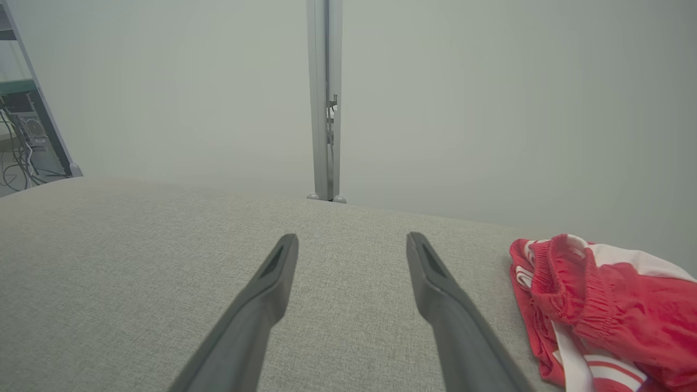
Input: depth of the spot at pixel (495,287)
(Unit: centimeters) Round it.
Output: 26 centimeters, roughly.
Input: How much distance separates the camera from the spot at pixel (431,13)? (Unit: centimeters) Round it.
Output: Maybe 51 centimeters.
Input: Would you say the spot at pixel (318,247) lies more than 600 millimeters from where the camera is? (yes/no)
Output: no
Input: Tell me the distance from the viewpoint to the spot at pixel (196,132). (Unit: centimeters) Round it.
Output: That's 75 centimeters.
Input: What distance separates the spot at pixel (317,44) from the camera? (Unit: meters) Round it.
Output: It's about 0.58 meters away.
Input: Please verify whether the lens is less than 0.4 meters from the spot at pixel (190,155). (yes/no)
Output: no
